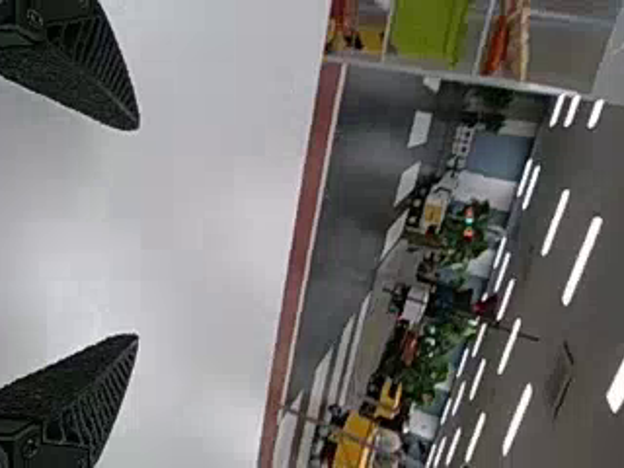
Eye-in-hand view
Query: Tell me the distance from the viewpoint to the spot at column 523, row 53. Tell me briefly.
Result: Somewhere near 1.16 m.
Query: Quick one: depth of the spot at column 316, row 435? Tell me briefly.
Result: The spot at column 316, row 435 sits about 5.30 m away.
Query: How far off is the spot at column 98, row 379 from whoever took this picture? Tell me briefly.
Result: About 0.15 m.
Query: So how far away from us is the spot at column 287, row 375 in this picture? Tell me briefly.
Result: It's roughly 3.56 m from the lens.
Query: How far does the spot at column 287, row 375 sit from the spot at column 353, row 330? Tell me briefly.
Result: ~2.26 m
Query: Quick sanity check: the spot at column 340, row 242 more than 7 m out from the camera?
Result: no
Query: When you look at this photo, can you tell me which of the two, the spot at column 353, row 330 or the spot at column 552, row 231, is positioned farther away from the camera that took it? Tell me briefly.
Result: The more distant is the spot at column 552, row 231.
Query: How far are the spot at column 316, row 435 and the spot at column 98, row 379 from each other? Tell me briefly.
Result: Roughly 5.72 m.
